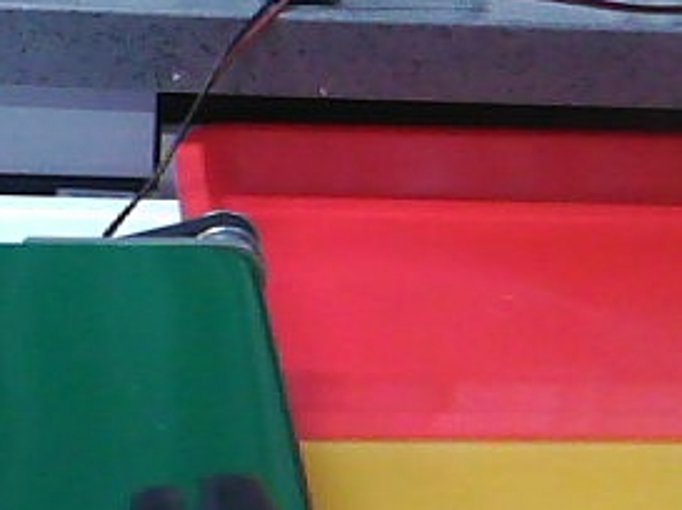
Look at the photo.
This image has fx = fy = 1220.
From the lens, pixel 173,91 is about 56 centimetres away.
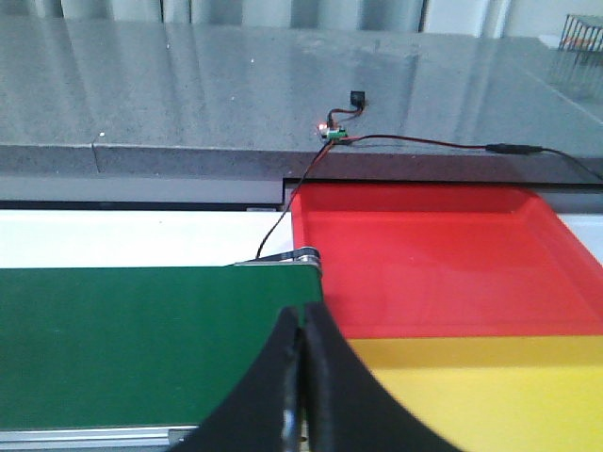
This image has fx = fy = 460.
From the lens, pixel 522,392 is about 40 centimetres away.
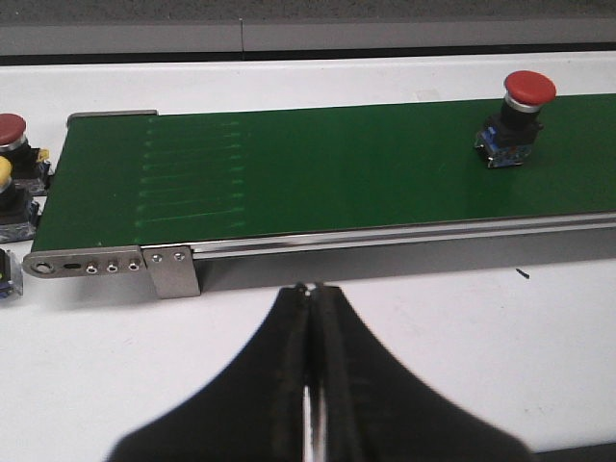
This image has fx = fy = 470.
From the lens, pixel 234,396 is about 7 centimetres away.
